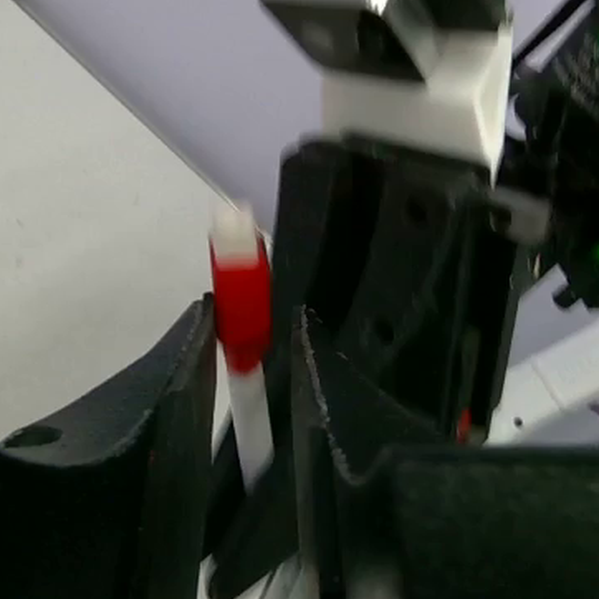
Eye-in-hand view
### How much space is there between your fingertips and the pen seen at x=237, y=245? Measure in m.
0.019 m away.

